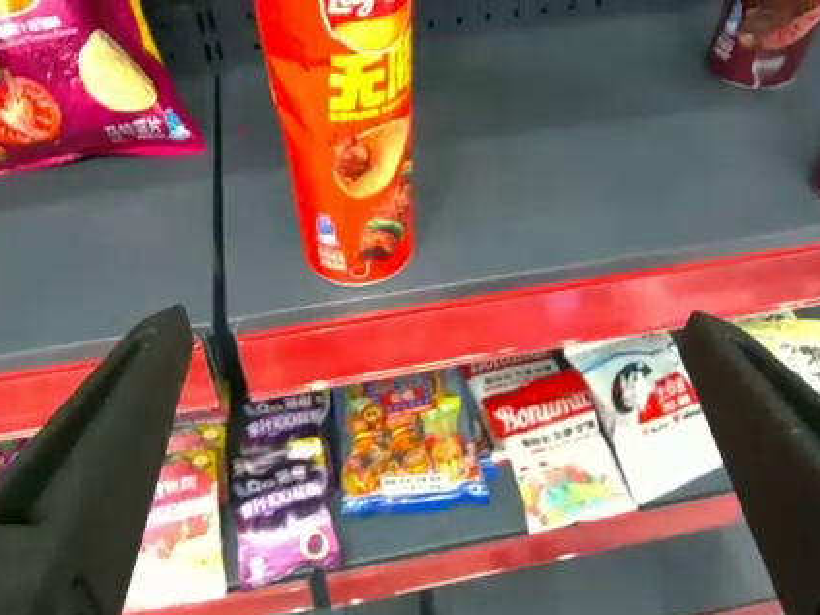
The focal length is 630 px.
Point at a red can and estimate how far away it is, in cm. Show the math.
Pixel: (351, 134)
Edge pixels: (285, 143), (411, 143)
Span in the image = 411 - 285 = 126 px
Real span ~ 6.1 cm
Distance = focal length * real span / span in the image = 630 * 6.1 / 126 = 30.5 cm
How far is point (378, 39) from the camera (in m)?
0.257
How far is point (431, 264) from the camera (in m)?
0.362
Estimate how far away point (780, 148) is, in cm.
41.2
